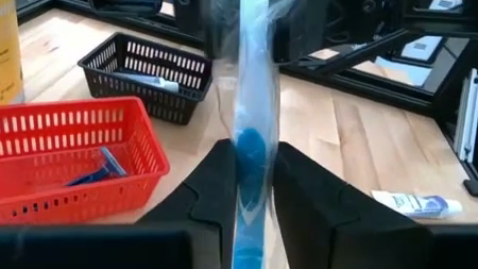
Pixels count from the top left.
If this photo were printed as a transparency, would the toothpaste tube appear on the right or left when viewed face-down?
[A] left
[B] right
[A] left
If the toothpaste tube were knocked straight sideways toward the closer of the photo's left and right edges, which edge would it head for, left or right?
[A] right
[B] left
[A] right
